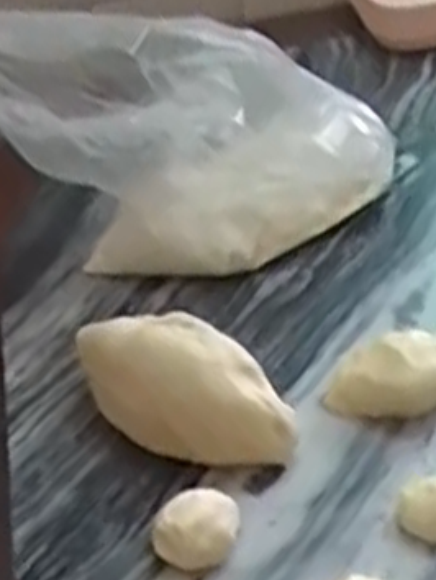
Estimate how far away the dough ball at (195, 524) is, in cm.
63.1
